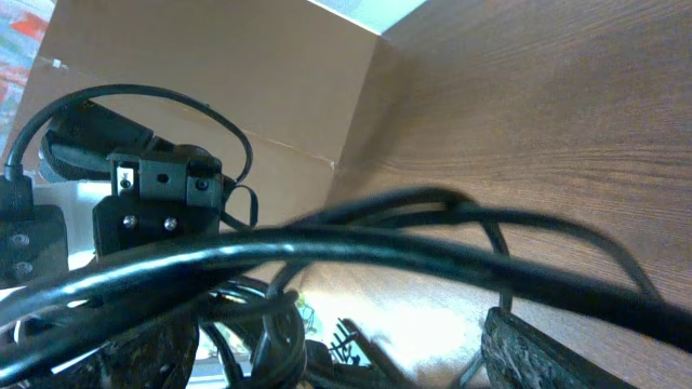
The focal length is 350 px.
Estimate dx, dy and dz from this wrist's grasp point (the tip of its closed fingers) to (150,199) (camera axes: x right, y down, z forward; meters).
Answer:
(-0.116, -0.032, 0.116)

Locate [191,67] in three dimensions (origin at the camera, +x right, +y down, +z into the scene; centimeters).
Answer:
(-39.3, -32.9, 90.7)

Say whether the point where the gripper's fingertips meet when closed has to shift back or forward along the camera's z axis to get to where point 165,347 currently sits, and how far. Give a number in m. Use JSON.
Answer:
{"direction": "back", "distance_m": 0.018}

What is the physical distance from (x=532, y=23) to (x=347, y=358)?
599 mm

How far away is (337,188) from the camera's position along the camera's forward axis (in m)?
1.008

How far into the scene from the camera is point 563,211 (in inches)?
14.20

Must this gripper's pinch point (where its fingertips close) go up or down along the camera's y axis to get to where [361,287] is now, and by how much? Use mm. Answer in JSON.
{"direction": "down", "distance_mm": 155}

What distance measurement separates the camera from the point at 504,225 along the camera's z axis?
422mm

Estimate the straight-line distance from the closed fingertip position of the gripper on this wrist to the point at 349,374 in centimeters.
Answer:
49.2

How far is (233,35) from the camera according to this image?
0.931 meters

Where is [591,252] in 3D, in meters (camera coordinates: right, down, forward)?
(0.232, 0.054, 0.324)

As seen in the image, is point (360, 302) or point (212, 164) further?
point (360, 302)

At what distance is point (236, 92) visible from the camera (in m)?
0.945

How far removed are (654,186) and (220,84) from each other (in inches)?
35.99

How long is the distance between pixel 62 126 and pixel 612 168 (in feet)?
1.528

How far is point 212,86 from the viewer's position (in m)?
0.926

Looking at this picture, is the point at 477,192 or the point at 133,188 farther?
the point at 477,192

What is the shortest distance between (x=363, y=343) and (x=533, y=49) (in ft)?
1.756

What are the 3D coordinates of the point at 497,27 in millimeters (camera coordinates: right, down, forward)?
(244, -263, 550)

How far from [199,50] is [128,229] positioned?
33.66 inches

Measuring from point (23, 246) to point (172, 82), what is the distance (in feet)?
2.648

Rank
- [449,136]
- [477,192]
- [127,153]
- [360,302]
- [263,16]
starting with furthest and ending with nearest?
[263,16], [360,302], [449,136], [477,192], [127,153]

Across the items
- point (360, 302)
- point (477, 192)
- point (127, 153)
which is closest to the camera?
point (127, 153)

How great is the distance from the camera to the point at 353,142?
1.008 m

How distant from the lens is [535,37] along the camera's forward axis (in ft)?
1.544

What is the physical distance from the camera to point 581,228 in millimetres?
339

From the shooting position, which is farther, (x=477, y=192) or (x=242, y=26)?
(x=242, y=26)
